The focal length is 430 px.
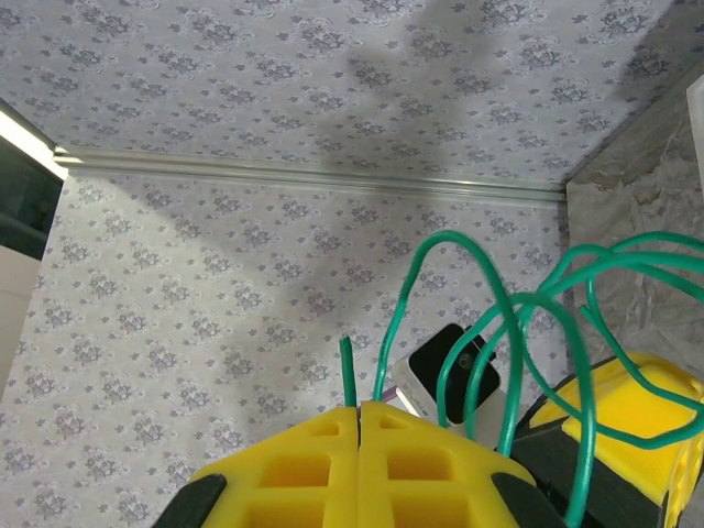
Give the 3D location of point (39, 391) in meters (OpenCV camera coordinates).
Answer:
(-0.535, 0.215, 0.723)

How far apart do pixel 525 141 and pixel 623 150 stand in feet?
0.45

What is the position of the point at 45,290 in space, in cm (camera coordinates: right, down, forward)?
(-55.7, 4.8, 76.9)

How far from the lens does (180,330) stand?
0.74 m

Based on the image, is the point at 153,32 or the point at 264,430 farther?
the point at 264,430

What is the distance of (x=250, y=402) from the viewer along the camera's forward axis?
28.04 inches

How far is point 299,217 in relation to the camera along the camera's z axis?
2.629ft

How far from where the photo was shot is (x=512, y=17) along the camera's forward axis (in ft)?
1.50

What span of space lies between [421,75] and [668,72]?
0.29 metres

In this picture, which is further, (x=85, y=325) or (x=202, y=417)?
(x=85, y=325)

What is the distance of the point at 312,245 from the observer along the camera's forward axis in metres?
0.79

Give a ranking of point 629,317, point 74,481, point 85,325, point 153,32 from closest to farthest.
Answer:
point 153,32
point 629,317
point 74,481
point 85,325

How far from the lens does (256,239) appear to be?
79.0 cm

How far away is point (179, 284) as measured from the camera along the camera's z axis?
0.77 meters

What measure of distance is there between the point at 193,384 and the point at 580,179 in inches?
28.83

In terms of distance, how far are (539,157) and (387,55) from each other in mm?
339

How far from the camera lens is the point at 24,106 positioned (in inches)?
27.14
